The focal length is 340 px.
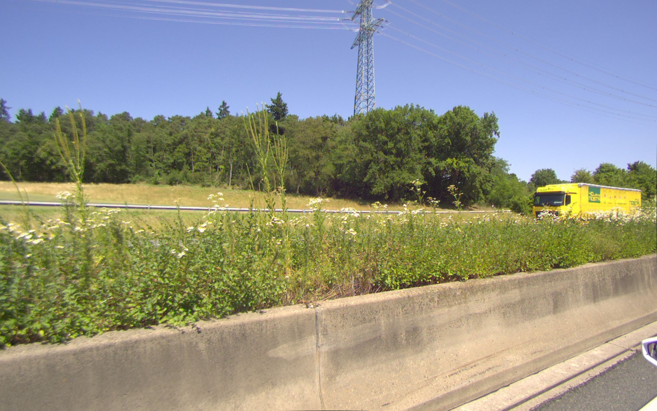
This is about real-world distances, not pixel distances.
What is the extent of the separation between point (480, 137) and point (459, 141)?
6.82 meters

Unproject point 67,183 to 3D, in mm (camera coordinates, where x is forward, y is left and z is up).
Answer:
(2269, 1774, 161)

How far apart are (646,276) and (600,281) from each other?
1774 millimetres

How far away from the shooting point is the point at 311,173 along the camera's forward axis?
69.4m

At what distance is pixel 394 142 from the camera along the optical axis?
57568 millimetres

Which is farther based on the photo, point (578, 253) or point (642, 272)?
point (642, 272)

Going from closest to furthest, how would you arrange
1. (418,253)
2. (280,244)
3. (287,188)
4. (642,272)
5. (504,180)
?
(280,244) < (418,253) < (642,272) < (504,180) < (287,188)

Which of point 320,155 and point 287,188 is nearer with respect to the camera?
point 320,155

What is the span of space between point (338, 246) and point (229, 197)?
222 ft

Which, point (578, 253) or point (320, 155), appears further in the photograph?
point (320, 155)

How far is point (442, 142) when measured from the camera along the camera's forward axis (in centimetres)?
6294

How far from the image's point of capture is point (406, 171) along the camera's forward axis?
56.2 metres

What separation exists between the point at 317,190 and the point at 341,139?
1287cm

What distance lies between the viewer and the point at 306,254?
389cm

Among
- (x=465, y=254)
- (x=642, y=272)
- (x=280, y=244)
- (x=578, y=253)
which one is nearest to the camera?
(x=280, y=244)

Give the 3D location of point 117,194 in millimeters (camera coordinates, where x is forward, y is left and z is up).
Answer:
(66638, 42283, 2514)

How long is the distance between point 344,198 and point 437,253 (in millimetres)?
58831

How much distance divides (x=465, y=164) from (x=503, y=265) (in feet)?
196

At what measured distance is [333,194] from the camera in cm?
7375

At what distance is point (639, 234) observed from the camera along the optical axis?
576 centimetres

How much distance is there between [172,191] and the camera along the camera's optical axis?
72.8 metres

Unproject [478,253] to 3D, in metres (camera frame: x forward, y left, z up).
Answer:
(3.55, -1.55, -0.46)

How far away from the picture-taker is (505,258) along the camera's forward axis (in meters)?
3.61
